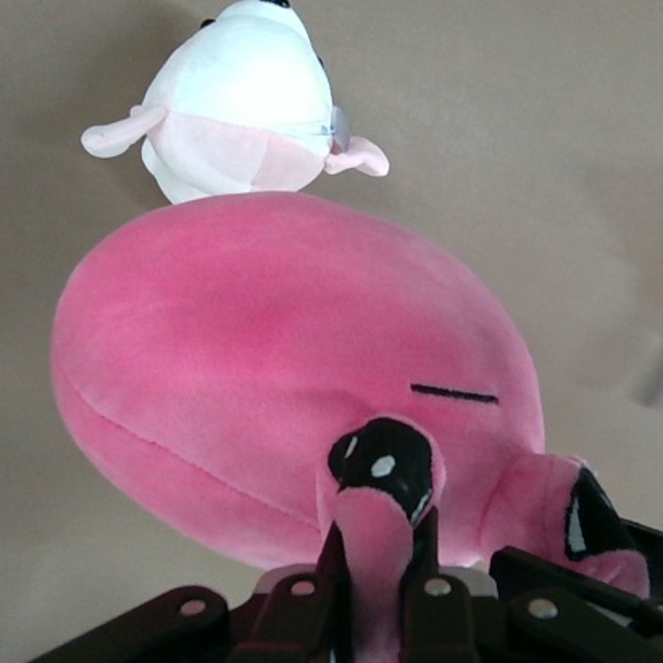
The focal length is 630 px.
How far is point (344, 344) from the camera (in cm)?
17.6
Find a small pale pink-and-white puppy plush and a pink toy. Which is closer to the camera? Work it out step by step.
Small pale pink-and-white puppy plush: at (237, 116), depth ~ 31.5 cm
Pink toy: at (281, 366), depth ~ 17.1 cm
Depths: 17.1 < 31.5
Answer: pink toy
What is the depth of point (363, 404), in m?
0.169
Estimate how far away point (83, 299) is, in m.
0.179
